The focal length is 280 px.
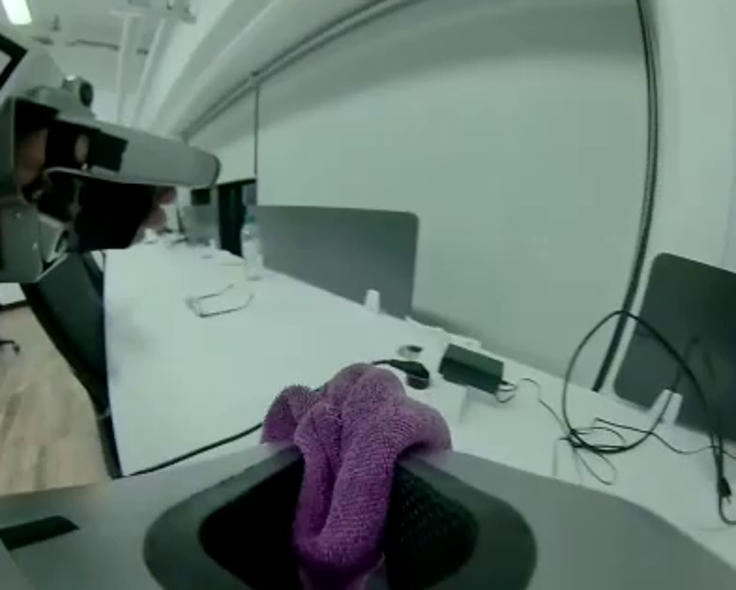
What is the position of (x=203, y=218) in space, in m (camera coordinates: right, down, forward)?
(-0.968, -0.458, 1.470)

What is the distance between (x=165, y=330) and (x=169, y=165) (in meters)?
0.543

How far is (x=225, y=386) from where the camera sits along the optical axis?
0.393 meters

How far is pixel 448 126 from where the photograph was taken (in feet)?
2.477

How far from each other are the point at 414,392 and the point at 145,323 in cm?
62.6

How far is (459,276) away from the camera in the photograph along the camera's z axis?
83.8 cm

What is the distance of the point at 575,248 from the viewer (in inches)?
23.83

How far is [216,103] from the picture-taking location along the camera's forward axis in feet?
5.678

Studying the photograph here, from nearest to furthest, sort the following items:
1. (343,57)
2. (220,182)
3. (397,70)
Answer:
(397,70), (343,57), (220,182)

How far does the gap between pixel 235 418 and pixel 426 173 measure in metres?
0.828

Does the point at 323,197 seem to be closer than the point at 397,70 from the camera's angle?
No

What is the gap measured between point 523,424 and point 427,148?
2.570 feet

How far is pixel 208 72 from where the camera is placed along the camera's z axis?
4.533ft

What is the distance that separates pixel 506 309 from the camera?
756 millimetres

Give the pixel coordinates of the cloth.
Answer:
[356, 420]

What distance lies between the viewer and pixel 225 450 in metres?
0.284

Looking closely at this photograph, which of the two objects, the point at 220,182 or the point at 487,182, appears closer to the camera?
the point at 487,182

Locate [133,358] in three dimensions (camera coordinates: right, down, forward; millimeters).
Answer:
(-434, 121, 419)
